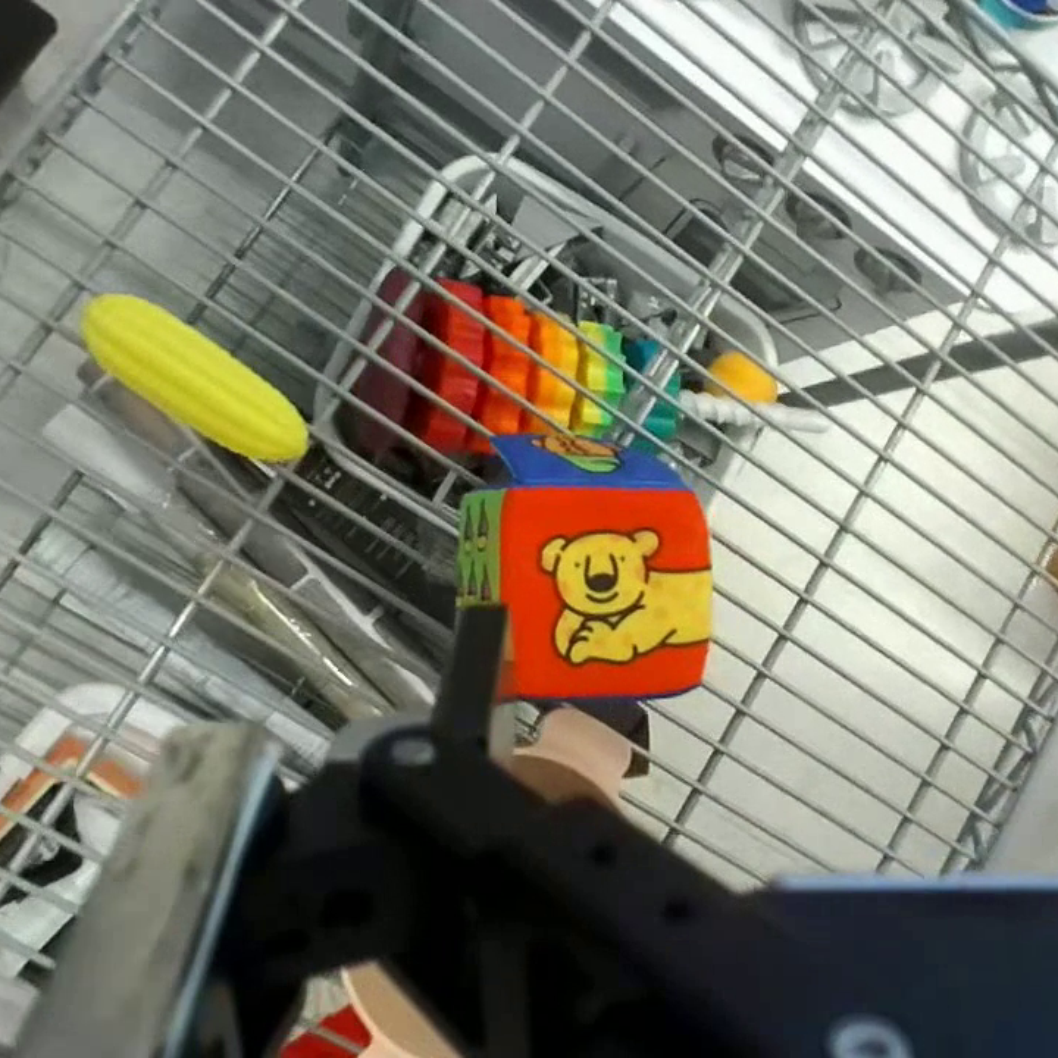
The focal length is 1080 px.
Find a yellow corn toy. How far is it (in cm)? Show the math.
Location: (152, 350)
Edges: (170, 417), (218, 346)
Apparent span = √((218 - 170)² + (417 - 346)²) = 86 px
Physical span ≈ 3.1 cm
Distance from the camera = focal length · physical span / apparent span = 1080 · 3.1 / 86 = 38.9 cm
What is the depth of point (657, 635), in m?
0.394
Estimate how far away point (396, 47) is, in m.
0.894
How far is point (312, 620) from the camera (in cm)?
93.4
